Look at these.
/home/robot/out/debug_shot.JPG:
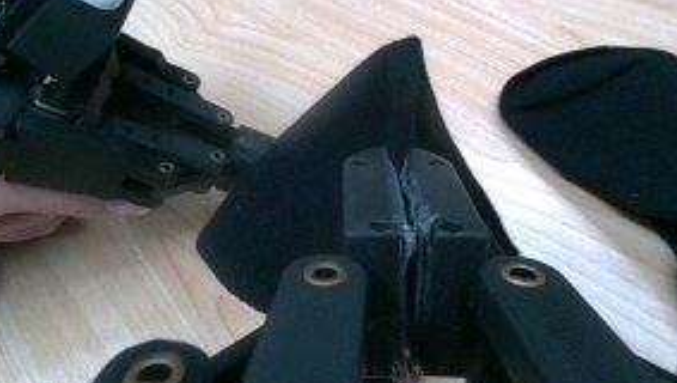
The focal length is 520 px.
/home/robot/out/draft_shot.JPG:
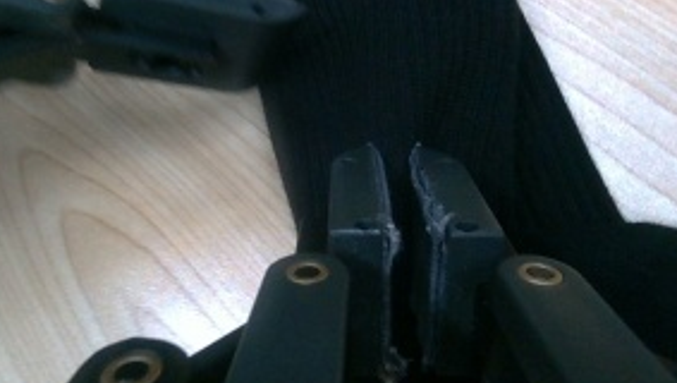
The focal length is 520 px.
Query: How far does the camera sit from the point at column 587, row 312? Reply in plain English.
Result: The point at column 587, row 312 sits 0.063 m from the camera.
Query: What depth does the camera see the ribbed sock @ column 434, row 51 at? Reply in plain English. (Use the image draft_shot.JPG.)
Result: The distance between the lens and the ribbed sock @ column 434, row 51 is 0.116 m.
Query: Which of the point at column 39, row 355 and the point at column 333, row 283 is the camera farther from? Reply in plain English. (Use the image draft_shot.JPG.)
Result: Given the point at column 39, row 355 and the point at column 333, row 283, the farther one from the lens is the point at column 39, row 355.
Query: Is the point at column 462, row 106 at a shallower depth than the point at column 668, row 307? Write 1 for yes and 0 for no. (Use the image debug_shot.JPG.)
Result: 0
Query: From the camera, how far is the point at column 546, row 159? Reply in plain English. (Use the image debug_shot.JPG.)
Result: The range from the camera to the point at column 546, row 159 is 0.229 m.
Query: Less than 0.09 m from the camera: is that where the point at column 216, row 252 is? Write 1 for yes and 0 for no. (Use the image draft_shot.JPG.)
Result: 0
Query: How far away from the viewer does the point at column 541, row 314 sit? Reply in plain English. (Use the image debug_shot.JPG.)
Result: Looking through the camera, the point at column 541, row 314 is about 0.064 m away.
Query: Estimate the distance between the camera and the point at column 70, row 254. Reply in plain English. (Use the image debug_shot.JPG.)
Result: The distance between the lens and the point at column 70, row 254 is 0.248 m.
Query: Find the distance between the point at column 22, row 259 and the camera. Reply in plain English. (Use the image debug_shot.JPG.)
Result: Seen from the camera, the point at column 22, row 259 lies at a depth of 0.253 m.
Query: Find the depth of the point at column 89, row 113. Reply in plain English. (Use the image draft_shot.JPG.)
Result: Along the camera's viewing axis, the point at column 89, row 113 is 0.159 m out.
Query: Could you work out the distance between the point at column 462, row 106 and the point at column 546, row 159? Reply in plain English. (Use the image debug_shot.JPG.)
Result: The point at column 462, row 106 and the point at column 546, row 159 are 0.051 m apart.
